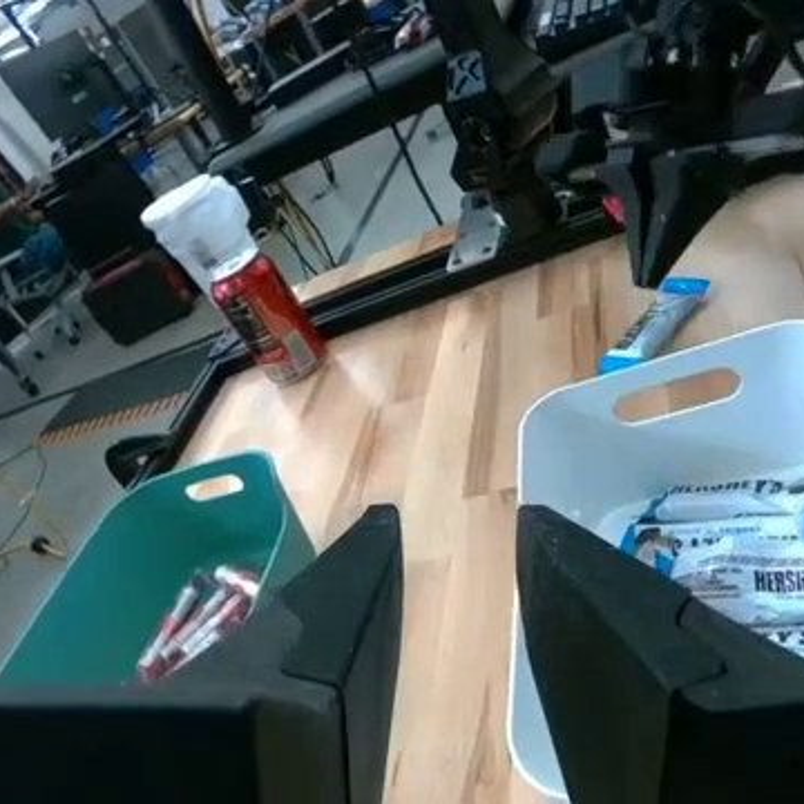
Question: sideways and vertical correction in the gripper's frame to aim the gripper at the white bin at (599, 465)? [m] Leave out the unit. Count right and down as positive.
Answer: 0.091, 0.094

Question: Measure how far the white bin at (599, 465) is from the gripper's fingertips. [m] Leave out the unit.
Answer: 0.267

